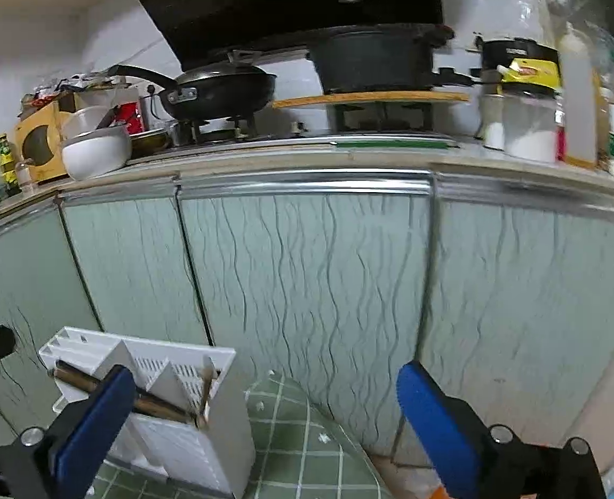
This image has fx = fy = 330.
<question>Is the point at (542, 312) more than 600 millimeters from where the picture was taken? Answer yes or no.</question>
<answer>no</answer>
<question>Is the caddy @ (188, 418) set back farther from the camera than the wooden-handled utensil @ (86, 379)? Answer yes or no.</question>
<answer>yes</answer>
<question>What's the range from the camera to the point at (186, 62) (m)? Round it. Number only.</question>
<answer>0.99</answer>
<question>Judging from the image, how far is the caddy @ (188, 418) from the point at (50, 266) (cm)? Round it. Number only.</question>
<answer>76</answer>
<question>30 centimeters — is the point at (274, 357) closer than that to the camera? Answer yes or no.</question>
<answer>no</answer>
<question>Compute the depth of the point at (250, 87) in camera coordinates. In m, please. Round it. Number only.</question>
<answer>0.74</answer>
